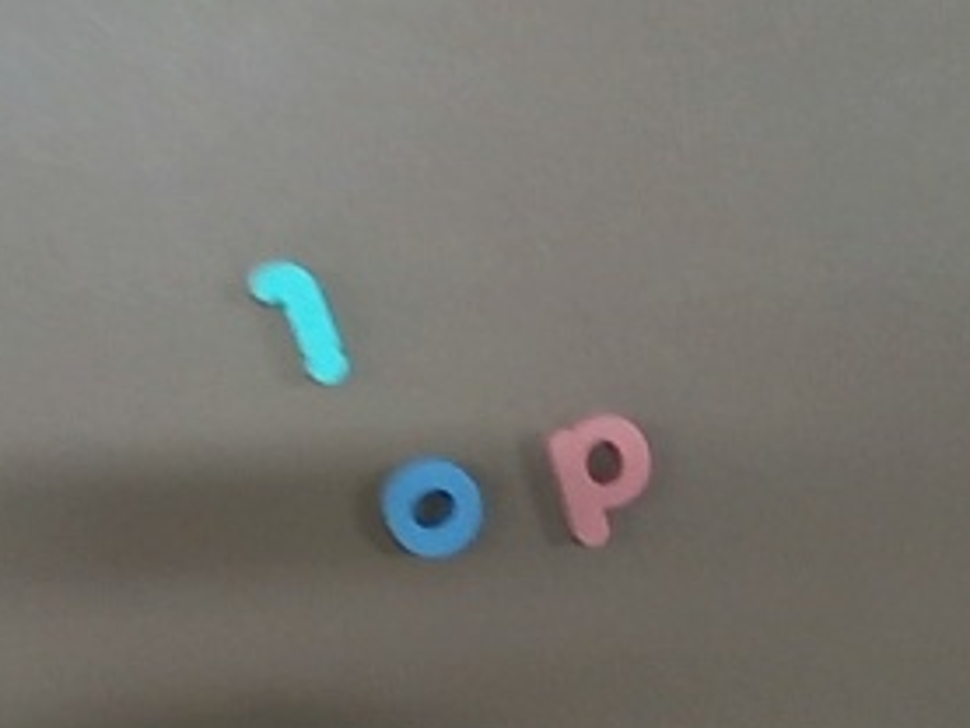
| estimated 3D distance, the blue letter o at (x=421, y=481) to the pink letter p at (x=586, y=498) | 4 cm |
